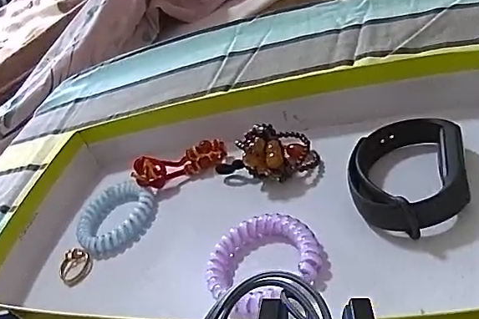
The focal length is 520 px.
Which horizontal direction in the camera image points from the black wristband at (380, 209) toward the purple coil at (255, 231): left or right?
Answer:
left
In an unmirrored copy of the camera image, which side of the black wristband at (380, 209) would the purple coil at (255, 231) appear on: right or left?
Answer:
left
